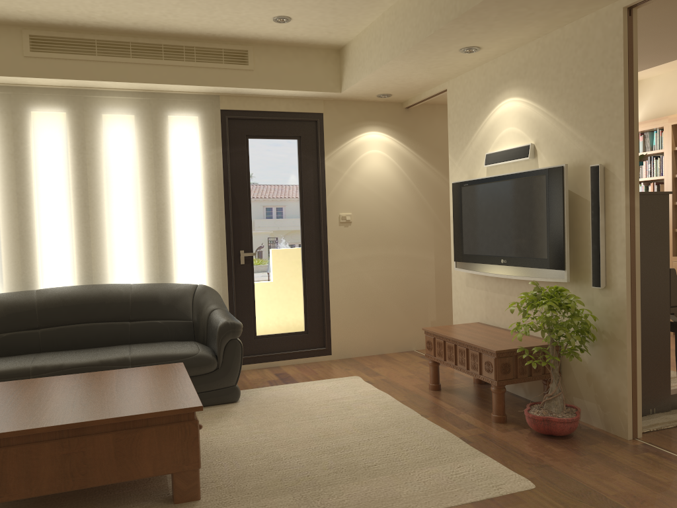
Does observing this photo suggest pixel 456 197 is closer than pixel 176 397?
No

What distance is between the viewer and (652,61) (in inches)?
189

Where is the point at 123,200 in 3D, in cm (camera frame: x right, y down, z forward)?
(-189, -48, 517)

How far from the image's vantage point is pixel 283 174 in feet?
18.8

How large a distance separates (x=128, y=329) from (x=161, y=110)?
1.96 meters

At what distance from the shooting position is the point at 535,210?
403 cm

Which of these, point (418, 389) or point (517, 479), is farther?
point (418, 389)

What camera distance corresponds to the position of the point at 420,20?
13.3ft

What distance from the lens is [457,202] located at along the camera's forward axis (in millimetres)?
4967

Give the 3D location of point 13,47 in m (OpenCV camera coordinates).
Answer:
(-2.55, -1.62, 4.60)

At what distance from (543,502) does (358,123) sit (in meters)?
4.10

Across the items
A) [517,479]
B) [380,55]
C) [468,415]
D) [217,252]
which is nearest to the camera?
[517,479]

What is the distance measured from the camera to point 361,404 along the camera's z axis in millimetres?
4394

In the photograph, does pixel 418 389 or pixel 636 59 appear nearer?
pixel 636 59

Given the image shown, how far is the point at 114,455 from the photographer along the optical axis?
9.07 ft

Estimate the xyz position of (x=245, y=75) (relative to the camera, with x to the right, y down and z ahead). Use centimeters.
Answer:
(-83, -159, 523)

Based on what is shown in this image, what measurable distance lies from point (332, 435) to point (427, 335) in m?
1.32

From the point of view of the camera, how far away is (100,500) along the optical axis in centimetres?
296

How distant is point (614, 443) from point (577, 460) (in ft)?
1.25

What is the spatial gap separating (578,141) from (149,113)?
358 centimetres

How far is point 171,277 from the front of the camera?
5.33 metres

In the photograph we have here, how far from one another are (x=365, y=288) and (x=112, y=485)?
337 centimetres

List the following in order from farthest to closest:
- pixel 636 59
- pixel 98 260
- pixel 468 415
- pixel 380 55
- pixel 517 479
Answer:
pixel 98 260 → pixel 380 55 → pixel 468 415 → pixel 636 59 → pixel 517 479
